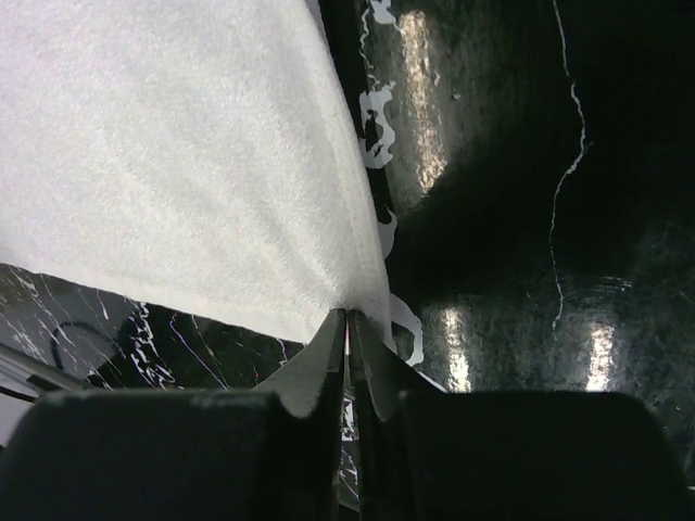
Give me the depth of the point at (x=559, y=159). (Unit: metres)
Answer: 0.091 metres
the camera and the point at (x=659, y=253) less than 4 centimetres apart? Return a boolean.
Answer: False
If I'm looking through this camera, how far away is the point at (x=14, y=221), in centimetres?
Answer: 23.0 centimetres
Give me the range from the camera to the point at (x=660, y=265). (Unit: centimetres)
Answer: 9.3 centimetres
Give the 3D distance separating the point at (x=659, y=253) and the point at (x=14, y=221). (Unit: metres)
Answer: 0.287 metres
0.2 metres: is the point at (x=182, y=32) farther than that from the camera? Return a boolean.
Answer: False
